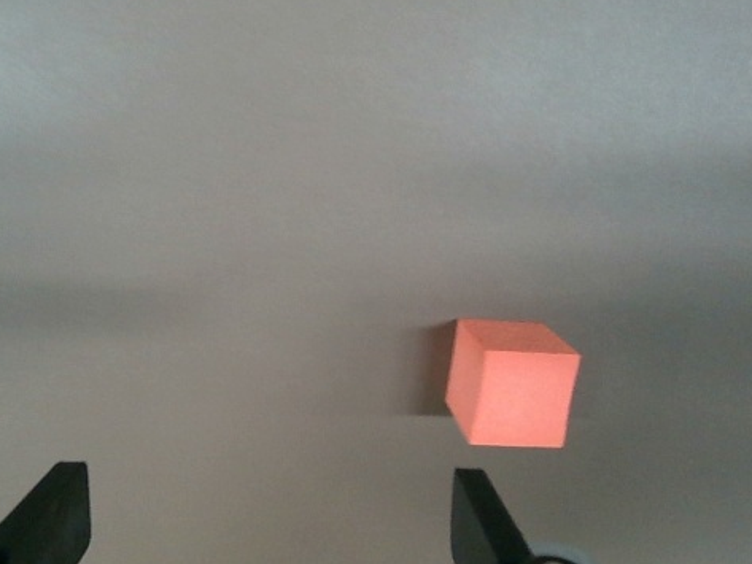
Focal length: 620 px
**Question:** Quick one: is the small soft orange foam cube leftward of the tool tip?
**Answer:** No

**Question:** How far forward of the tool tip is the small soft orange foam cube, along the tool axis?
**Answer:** 7.8 inches

